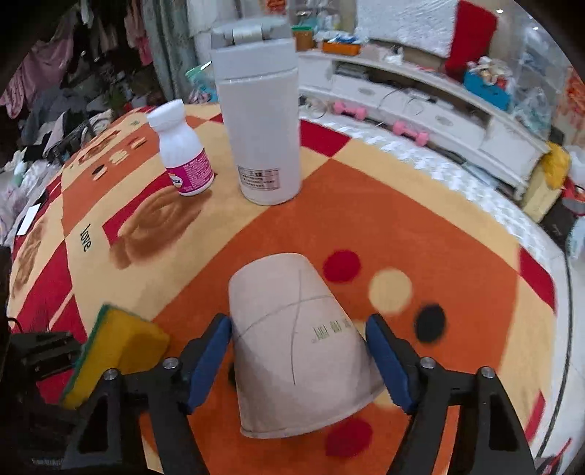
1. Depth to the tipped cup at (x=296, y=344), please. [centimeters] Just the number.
9.1
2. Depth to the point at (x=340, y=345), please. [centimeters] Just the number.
9.3
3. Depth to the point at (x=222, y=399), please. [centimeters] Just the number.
12.3
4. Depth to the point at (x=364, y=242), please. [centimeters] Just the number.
18.2
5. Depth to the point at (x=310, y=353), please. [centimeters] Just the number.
8.8
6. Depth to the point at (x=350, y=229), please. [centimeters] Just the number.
19.0
